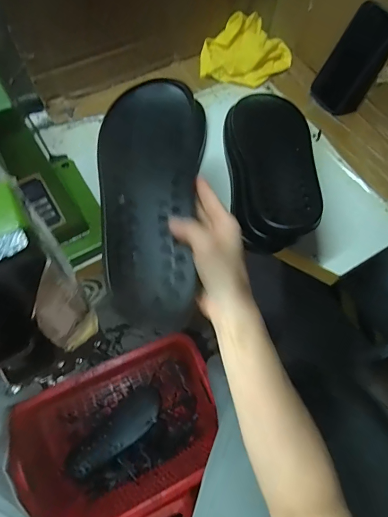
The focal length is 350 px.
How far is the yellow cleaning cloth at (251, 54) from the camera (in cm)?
71.0
